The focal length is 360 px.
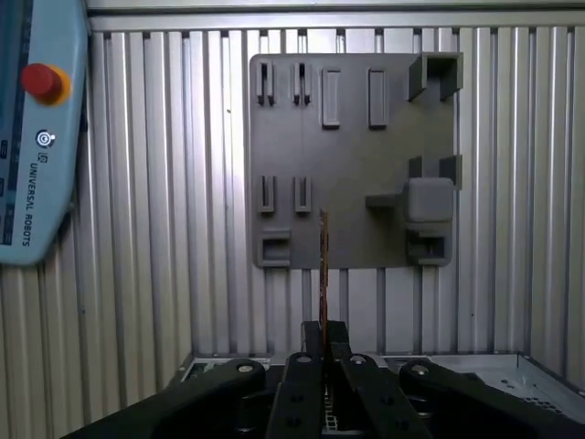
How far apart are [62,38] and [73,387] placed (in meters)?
0.350

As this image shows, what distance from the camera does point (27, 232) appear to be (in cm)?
34.0

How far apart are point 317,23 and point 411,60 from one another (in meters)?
0.103

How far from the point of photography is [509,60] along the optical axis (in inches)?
14.56

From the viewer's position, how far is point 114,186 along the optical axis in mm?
373

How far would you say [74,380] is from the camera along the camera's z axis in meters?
0.380

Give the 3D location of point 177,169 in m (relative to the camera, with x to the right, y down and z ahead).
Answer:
(-0.119, -0.055, 0.372)

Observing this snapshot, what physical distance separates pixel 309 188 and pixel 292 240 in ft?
0.183

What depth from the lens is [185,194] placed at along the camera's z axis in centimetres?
37.2

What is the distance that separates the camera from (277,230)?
0.359m

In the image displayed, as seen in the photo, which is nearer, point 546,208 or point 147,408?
point 147,408

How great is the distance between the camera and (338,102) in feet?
1.173

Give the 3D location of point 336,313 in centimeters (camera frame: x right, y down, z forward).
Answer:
(4.6, 9.5, 38.0)

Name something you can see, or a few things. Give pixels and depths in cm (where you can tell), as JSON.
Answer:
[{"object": "tray", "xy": [352, 155], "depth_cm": 36.5}, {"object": "ram", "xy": [322, 261]}, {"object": "teach pendant", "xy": [37, 128], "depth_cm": 33.4}]

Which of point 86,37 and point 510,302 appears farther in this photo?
point 510,302

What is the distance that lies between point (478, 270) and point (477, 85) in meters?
0.193

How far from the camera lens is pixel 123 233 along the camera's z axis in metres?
0.373
